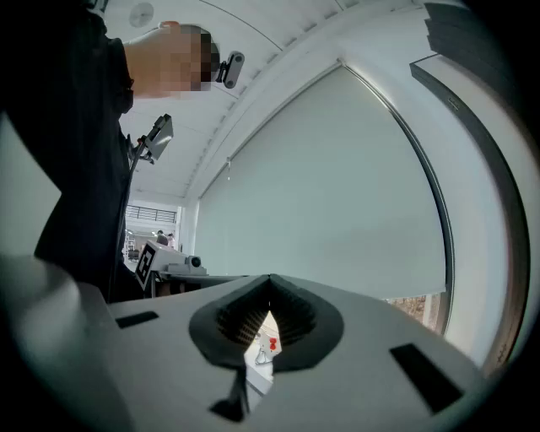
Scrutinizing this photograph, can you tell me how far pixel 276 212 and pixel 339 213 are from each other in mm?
465

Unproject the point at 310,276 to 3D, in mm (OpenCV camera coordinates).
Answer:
(243, 380, 709)

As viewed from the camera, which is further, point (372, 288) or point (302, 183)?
point (302, 183)

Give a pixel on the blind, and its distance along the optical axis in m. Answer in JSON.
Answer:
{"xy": [337, 194], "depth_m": 0.647}

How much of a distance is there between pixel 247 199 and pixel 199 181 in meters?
1.688

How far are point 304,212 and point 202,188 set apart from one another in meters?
2.399

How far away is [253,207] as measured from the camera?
46.32 inches

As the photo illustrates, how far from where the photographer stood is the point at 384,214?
473 mm

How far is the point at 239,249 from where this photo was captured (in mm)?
1281

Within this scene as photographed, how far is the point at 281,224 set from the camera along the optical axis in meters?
0.915

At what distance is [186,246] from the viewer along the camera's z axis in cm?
275.1

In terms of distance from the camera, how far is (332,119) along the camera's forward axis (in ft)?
2.241

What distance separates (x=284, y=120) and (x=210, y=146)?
1207 mm

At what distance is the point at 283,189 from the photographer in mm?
939

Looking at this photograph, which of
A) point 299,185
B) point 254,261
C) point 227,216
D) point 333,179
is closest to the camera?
point 333,179

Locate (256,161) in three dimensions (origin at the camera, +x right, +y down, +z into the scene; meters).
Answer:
(-0.142, -0.529, 1.232)

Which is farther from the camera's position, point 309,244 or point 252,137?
point 252,137

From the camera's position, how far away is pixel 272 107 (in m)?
1.041
